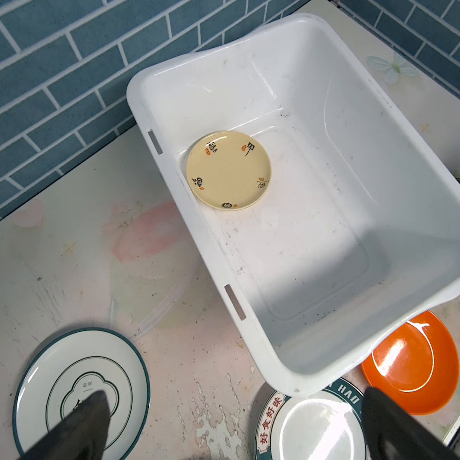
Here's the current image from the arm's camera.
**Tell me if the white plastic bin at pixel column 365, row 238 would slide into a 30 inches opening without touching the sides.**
Yes

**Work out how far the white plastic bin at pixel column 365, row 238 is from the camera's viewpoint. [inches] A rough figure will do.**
18 inches, roughly.

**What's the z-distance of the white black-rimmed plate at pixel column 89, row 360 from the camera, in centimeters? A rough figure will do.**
38 centimeters from the camera.

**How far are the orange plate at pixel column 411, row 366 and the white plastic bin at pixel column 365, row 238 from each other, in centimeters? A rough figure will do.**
approx 20 centimeters

